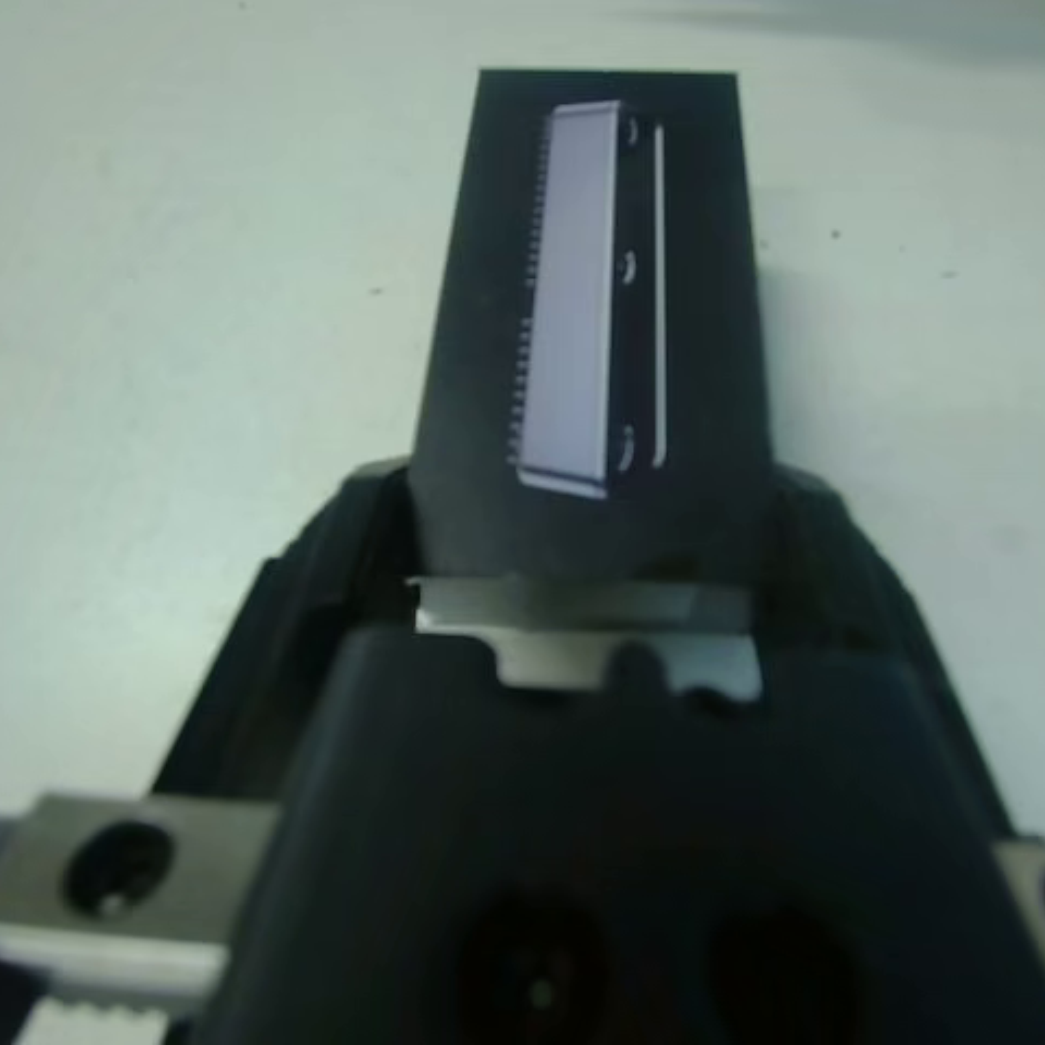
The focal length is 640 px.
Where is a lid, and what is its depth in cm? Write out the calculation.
Position in the image: (588, 325)
Opposite edges: (438, 324), (758, 330)
Size in pixels = sqrt((758 - 438)**2 + (330 - 324)**2) = 320 px
True size ~ 5.4 cm
Distance from the camera = focal length * true size / size in pixels = 640 * 5.4 / 320 = 10.8 cm
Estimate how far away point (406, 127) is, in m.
0.192
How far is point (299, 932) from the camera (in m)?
0.038
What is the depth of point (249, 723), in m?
0.063
